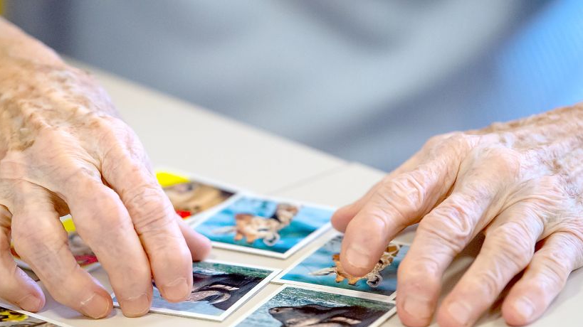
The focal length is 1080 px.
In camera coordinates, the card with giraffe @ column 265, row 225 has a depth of 45.2 cm.
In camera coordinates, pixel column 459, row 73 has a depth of 53.1 cm.
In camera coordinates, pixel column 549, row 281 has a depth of 36.3 cm.
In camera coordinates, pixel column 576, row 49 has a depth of 50.0 cm.
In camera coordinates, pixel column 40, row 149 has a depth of 40.1 cm.
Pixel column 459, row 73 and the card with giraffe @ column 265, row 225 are 14.6 cm apart.
